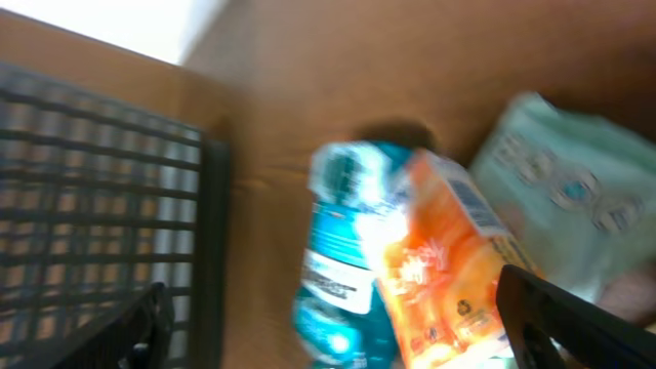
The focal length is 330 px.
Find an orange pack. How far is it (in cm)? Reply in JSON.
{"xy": [438, 271], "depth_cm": 13.1}
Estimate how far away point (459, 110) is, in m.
0.184
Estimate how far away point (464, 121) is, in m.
0.180
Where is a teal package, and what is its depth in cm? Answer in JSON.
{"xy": [564, 168], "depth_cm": 11.6}
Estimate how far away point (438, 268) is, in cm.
13.1
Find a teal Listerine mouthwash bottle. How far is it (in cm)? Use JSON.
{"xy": [342, 324], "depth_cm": 18.1}
